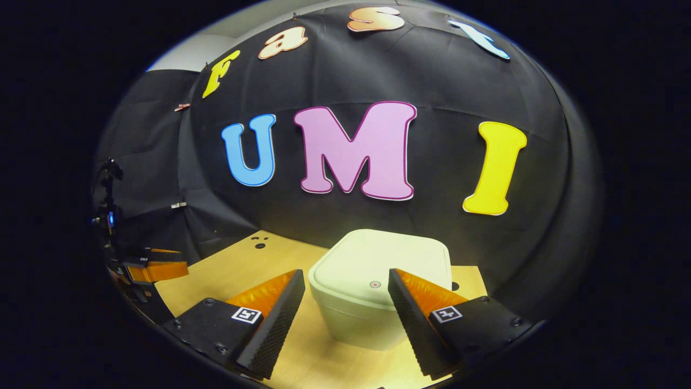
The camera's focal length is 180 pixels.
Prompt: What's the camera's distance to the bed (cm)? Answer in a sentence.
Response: There isn't a bed in this view.

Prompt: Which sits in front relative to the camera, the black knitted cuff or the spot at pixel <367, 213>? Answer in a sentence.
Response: I'd need a view that shows the black knitted cuff, and this one doesn't.

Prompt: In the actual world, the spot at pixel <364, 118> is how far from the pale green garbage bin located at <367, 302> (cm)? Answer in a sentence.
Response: My estimate is 45.1cm.

